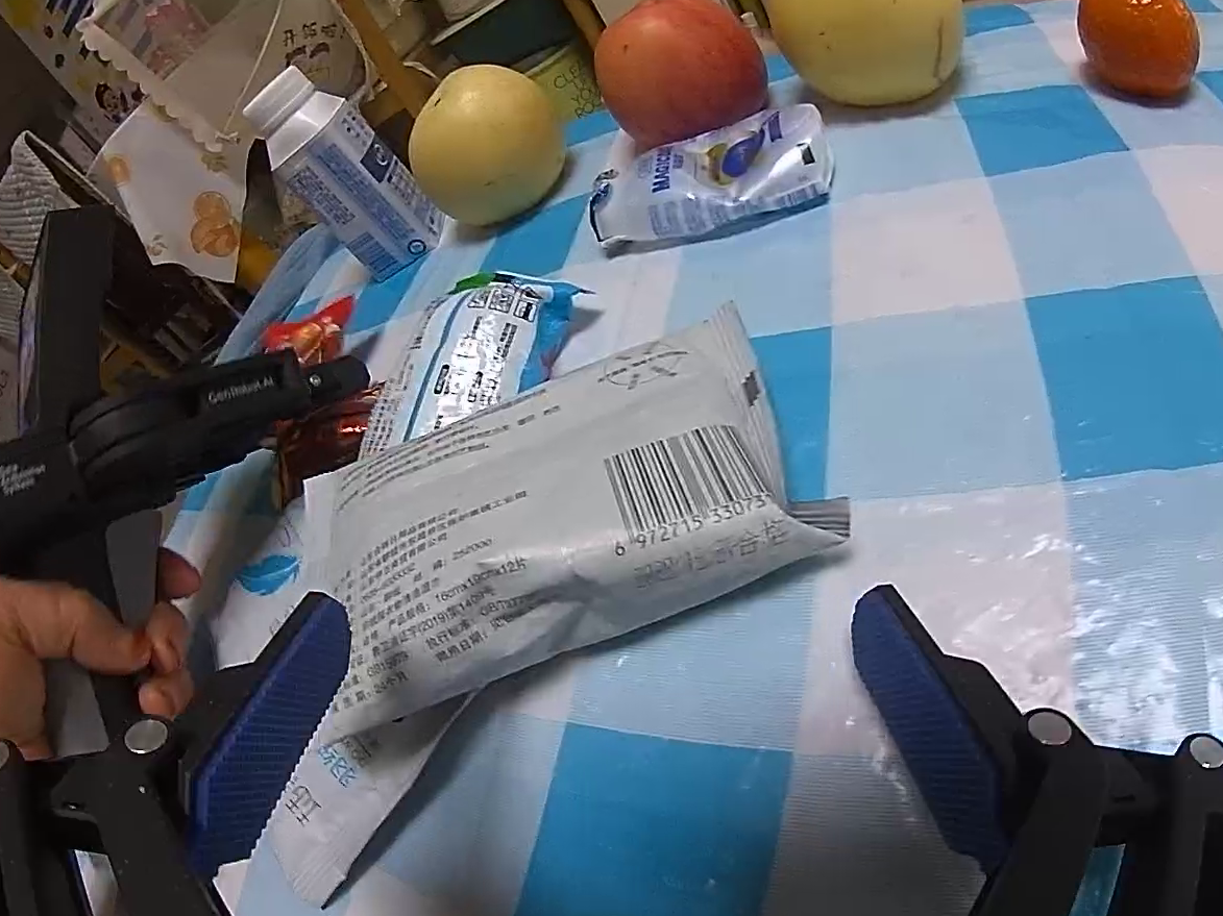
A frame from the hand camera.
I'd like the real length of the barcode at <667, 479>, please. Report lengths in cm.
3.0
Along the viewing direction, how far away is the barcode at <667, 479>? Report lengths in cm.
13.5
